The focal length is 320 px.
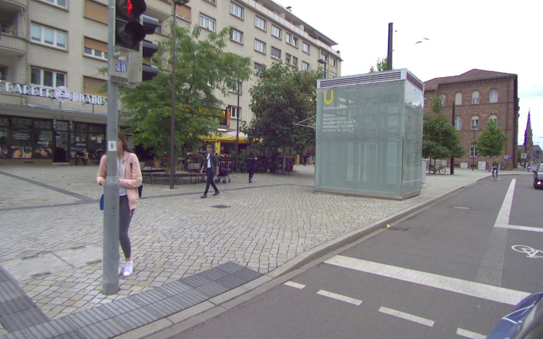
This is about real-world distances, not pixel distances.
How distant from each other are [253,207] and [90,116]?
1752cm

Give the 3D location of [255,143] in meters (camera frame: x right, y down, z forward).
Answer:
(-1.27, -1.92, 24.57)

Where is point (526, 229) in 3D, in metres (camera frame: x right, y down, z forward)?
(5.59, 1.26, 7.44)

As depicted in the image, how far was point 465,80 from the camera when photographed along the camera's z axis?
63.6 metres

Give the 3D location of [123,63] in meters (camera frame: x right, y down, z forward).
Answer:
(-1.61, -1.11, 3.37)

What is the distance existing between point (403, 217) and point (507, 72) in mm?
67461

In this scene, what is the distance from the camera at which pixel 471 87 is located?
209ft

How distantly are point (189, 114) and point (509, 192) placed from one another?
15.0 meters

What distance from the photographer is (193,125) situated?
13.0m

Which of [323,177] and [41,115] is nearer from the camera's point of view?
[323,177]

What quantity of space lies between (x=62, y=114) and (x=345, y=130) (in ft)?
60.8

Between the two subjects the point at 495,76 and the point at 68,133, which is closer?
the point at 68,133

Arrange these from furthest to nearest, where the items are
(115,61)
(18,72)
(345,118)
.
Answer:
(18,72)
(345,118)
(115,61)

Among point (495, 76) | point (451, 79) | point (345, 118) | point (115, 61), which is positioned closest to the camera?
point (115, 61)

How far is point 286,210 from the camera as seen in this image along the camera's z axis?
28.8 ft

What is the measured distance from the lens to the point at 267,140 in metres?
22.4

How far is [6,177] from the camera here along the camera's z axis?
13126 mm

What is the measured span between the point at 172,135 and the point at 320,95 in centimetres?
606

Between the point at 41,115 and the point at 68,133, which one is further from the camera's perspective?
the point at 68,133

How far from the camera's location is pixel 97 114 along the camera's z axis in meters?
21.4

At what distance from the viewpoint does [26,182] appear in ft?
38.9

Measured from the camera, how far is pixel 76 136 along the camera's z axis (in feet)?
87.7

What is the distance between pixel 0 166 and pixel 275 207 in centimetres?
1826
